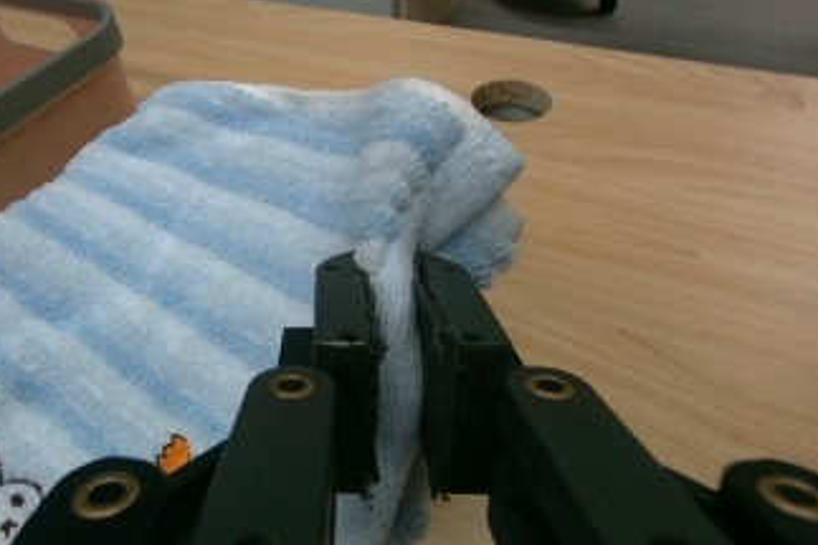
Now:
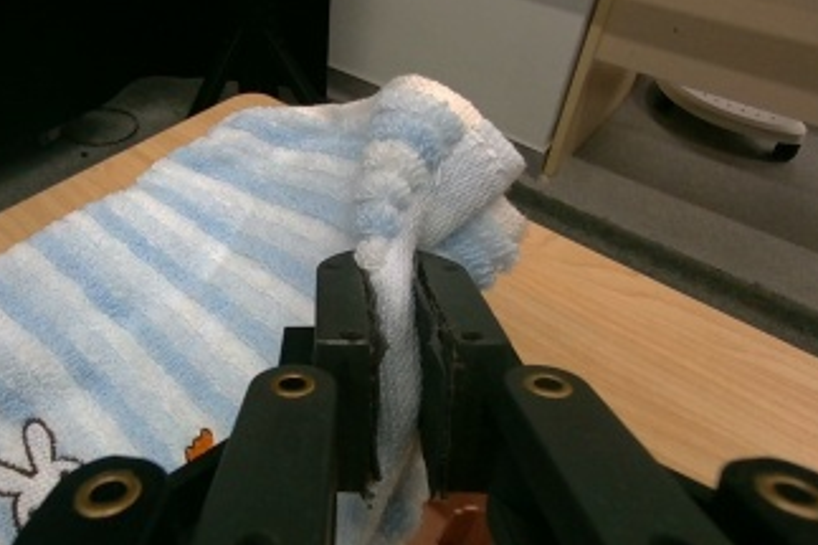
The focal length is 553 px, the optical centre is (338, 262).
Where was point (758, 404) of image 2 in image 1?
[393, 56]
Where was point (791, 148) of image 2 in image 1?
[611, 0]
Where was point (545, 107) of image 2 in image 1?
[383, 2]
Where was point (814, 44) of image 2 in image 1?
out of view
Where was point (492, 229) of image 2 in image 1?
moved
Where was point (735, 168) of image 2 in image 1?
[568, 28]
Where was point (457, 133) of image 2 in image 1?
moved
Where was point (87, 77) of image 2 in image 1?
out of view
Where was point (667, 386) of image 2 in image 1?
[330, 61]
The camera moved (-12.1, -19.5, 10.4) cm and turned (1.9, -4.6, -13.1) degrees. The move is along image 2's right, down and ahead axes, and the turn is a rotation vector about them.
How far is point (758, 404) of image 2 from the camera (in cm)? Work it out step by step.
Same point in image 1: (393, 56)
Lens distortion: small
Without the rotation = (393, 56) rotated by (-1.9, 4.6, 13.1) degrees = (481, 97)
Disparity in y = 97 − 404 = -307 px
Pixels from centre = 97 − 262 = -165 px
Depth = (focal length × move down − pixels from centre × move ahead) ÷ disparity = (553 × (-19.5) − (-165) × 10.4) ÷ (-307) = (-10783.5 − (-1716)) ÷ (-307) = -9067.5 ÷ (-307) = 29.5 cm
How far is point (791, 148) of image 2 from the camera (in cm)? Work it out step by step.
Same point in image 1: (611, 0)
Lens distortion: small
Without the rotation = (611, 0) rotated by (-1.9, 4.6, 13.1) degrees = (717, 86)
Disparity in x = 717 − 791 = -74 px
Pixels from centre = 717 − 338 = 379 px
Depth = (focal length × move right − pixels from centre × move ahead) ÷ disparity = (553 × (-12.1) − 379 × 10.4) ÷ (-74) = (-6691.3 − 3941.6) ÷ (-74) = -10632.9 ÷ (-74) = 143.7 cm
